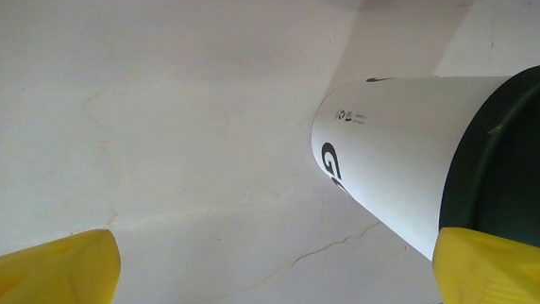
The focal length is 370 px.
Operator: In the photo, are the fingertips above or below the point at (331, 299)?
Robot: In the photo, the fingertips are above the point at (331, 299).
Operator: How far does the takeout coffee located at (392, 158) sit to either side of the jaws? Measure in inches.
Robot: Just about 1.7 inches right.
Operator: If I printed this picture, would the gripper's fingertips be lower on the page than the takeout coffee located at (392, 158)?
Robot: Yes.
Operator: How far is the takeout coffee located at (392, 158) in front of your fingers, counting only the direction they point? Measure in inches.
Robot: 2.0 inches forward.
